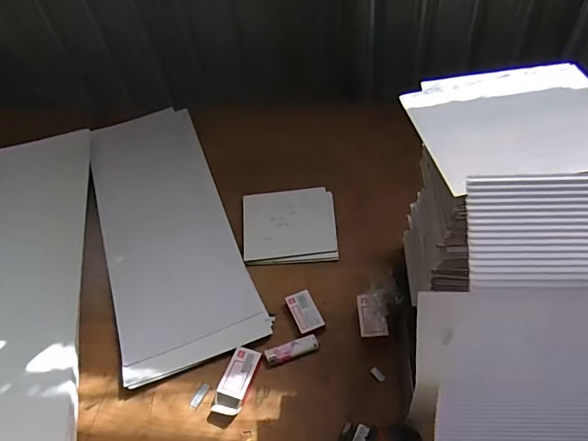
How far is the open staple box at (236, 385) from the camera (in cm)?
58.6
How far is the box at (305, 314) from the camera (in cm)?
64.6
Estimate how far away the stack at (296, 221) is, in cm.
77.2
